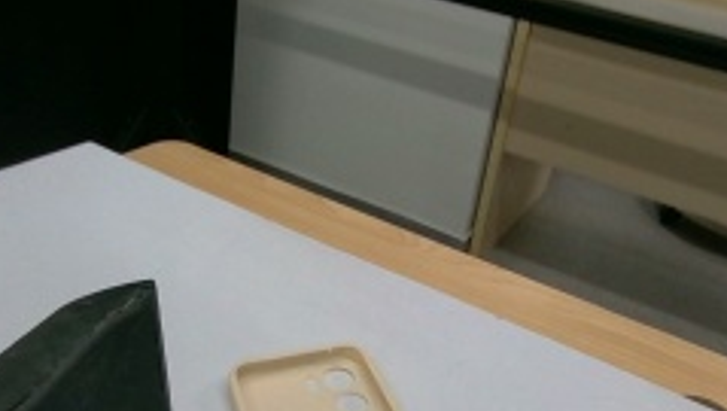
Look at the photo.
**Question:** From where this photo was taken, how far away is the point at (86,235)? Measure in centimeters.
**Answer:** Approximately 48.1 cm.

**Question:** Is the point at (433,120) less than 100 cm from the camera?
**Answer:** No.

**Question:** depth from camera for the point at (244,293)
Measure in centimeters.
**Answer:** Approximately 43.9 cm.

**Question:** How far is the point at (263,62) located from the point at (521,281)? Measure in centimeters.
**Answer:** Approximately 139.9 cm.

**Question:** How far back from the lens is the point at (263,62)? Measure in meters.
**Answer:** Approximately 1.797 m.

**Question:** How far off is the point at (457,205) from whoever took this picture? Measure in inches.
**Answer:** Approximately 64.5 in.

